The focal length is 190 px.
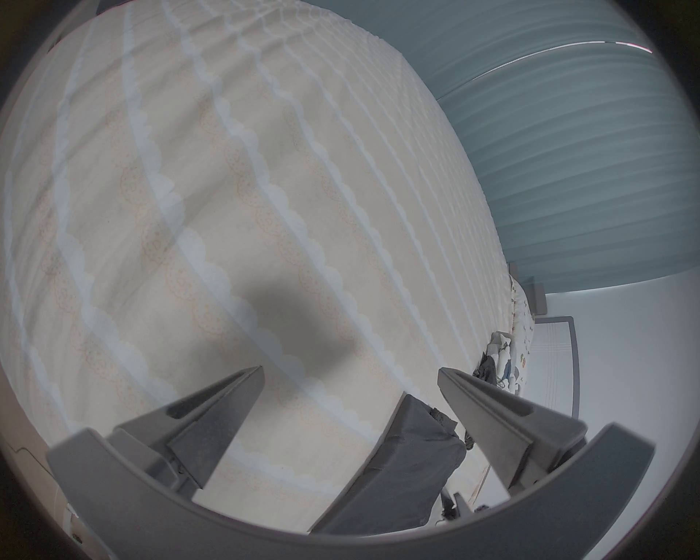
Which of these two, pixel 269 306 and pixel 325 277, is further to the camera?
pixel 325 277

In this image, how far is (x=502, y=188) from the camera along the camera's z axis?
38.51 inches

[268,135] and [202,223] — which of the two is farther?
[268,135]

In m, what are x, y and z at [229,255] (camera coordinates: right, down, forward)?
(-0.082, -0.017, 0.117)

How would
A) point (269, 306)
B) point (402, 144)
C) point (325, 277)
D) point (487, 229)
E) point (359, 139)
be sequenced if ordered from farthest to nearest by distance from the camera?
point (487, 229)
point (402, 144)
point (359, 139)
point (325, 277)
point (269, 306)

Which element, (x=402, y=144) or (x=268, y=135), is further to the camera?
(x=402, y=144)

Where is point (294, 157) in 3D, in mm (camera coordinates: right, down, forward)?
(-52, -115, 155)

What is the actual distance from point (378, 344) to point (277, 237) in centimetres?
14.6

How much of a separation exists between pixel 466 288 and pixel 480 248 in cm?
25.6

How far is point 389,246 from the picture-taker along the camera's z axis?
8.88 inches

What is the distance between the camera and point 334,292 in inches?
6.64

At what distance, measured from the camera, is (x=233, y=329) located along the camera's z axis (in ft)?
0.37

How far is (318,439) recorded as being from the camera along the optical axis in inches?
5.40

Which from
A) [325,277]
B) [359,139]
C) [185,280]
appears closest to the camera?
[185,280]

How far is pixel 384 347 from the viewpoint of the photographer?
201 mm

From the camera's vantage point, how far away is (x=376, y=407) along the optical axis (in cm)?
18.4

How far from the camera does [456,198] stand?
448 mm

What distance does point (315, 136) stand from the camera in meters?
0.17

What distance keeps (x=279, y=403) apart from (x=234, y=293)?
88 mm

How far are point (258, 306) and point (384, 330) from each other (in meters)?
0.14

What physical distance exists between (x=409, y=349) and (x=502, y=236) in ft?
4.89

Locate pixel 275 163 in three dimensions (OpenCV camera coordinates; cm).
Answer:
(-6.5, -10.2, 14.3)

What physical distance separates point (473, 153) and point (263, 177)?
1.43 metres
